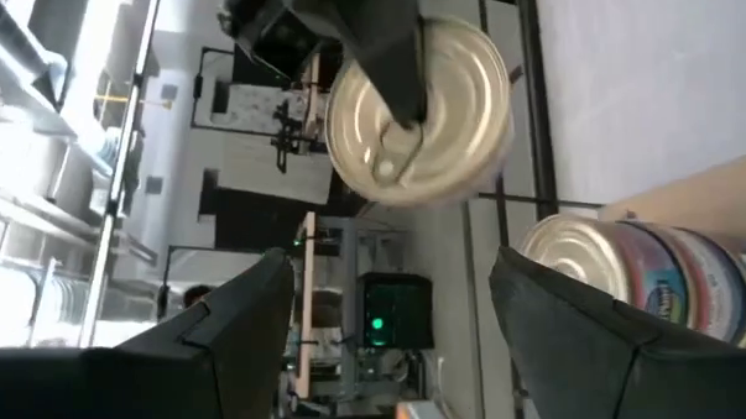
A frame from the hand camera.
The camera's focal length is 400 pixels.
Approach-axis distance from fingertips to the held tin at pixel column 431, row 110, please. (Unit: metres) 0.085 metres.
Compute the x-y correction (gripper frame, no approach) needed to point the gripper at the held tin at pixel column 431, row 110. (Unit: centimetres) 2.4 centimetres right; 3.2 centimetres up.
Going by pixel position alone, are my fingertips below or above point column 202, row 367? Above.
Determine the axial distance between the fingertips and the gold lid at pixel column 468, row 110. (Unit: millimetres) 78 millimetres.
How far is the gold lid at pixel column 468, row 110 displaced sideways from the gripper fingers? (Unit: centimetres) 3.9 centimetres right.
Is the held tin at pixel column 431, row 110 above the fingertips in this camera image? Yes.
